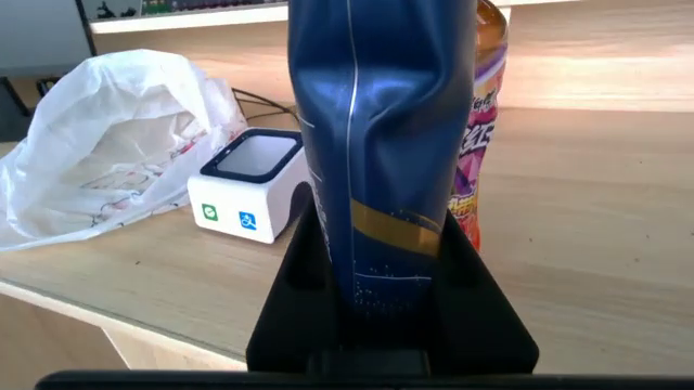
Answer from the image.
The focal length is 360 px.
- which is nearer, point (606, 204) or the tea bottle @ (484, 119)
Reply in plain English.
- From the camera's viewpoint, the closer of point (606, 204) and the tea bottle @ (484, 119) is the tea bottle @ (484, 119).
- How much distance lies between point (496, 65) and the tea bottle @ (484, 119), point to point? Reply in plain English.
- The distance from point (496, 65) to the tea bottle @ (484, 119) is 2.8 centimeters.
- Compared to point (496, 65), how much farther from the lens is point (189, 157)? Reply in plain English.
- The camera's distance to point (189, 157) is greater than its distance to point (496, 65) by 25.3 centimeters.
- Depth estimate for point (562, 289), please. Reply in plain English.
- Measured from the camera, point (562, 289) is 26.3 centimeters away.
